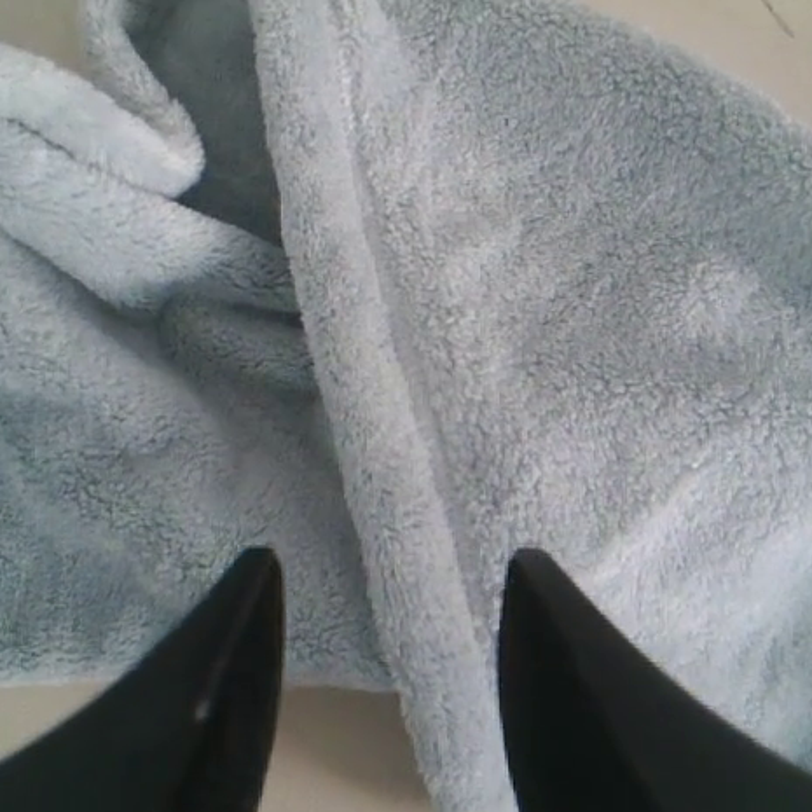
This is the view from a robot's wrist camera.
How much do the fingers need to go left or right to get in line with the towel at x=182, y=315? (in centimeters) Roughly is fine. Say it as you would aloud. five centimetres to the left
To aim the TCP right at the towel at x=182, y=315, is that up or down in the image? up
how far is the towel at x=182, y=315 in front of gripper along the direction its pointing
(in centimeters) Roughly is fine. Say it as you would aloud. eleven centimetres
